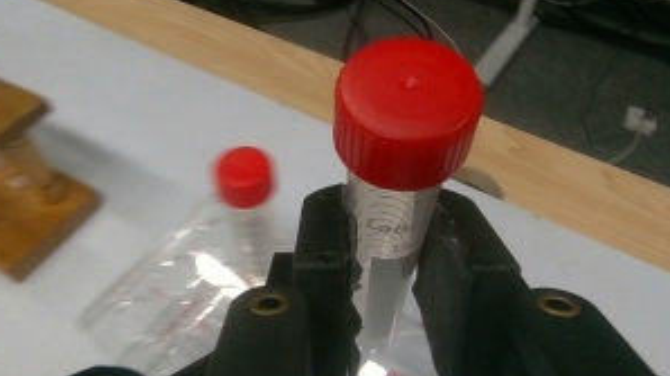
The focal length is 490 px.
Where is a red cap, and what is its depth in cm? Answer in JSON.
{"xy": [243, 165], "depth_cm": 16.5}
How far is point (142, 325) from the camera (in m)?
0.189
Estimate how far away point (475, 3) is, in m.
1.707
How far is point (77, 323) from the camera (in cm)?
26.2
